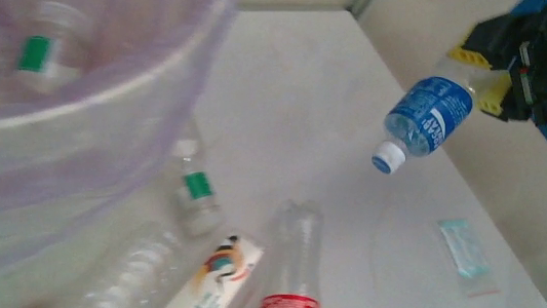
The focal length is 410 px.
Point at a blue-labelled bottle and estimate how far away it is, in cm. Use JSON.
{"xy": [438, 102], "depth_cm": 40.7}
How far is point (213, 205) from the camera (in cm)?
42.6
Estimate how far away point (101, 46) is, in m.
0.294
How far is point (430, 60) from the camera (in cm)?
77.7
